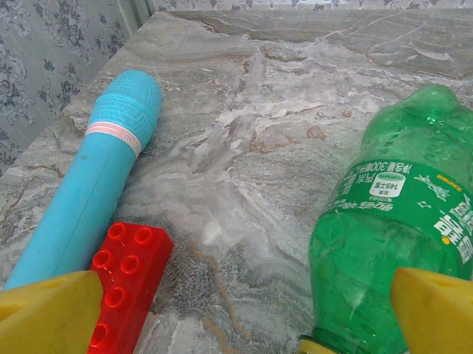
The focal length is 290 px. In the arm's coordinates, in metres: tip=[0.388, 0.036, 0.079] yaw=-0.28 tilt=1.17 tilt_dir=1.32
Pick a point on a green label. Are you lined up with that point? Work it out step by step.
Green label: pixel (414, 193)
Going straight down, the gripper lands at: (253, 333)
Error right in the picture: about 0.065 m
Error up in the picture: about 0.032 m
Picture right, in the arm's axes = (cos(yaw), sin(yaw)) = (cos(-0.28), sin(-0.28)) = (0.961, -0.276)
Picture up, in the arm's axes = (-sin(yaw), cos(yaw)) = (0.276, 0.961)
Move = error right * picture right + error up * picture up = 0.065 * (0.961, -0.276) + 0.032 * (0.276, 0.961) = (0.071, 0.013) m
Target = tip + move = (0.388, 0.036) + (0.071, 0.013) = (0.459, 0.049) m
Length of the move = sqrt(0.071^2 + 0.013^2) = 0.072 m
Lined up (within 0.02 m)? 0.072 >= 0.02, so no
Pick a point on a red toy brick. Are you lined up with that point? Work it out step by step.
Red toy brick: pixel (126, 287)
Going straight down, the gripper lands at: (253, 333)
Error right in the picture: about -0.060 m
Error up in the picture: about 0.016 m
Picture right, in the arm's axes = (cos(yaw), sin(yaw)) = (cos(-0.28), sin(-0.28)) = (0.961, -0.276)
Picture up, in the arm's axes = (-sin(yaw), cos(yaw)) = (0.276, 0.961)
Move = error right * picture right + error up * picture up = -0.060 * (0.961, -0.276) + 0.016 * (0.276, 0.961) = (-0.053, 0.032) m
Target = tip + move = (0.388, 0.036) + (-0.053, 0.032) = (0.335, 0.068) m
Length of the move = sqrt((-0.053)^2 + 0.032^2) = 0.062 m
Lined up (within 0.02 m)? 0.062 >= 0.02, so no
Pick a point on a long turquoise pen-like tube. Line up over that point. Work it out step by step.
Long turquoise pen-like tube: pixel (89, 192)
Going straight down, the gripper lands at: (253, 333)
Error right in the picture: about -0.089 m
Error up in the picture: about 0.066 m
Picture right, in the arm's axes = (cos(yaw), sin(yaw)) = (cos(-0.28), sin(-0.28)) = (0.961, -0.276)
Picture up, in the arm's axes = (-sin(yaw), cos(yaw)) = (0.276, 0.961)
Move = error right * picture right + error up * picture up = -0.089 * (0.961, -0.276) + 0.066 * (0.276, 0.961) = (-0.067, 0.088) m
Target = tip + move = (0.388, 0.036) + (-0.067, 0.088) = (0.321, 0.124) m
Length of the move = sqrt((-0.067)^2 + 0.088^2) = 0.111 m
Lined up already (within 0.02 m)? 0.111 >= 0.02, so no
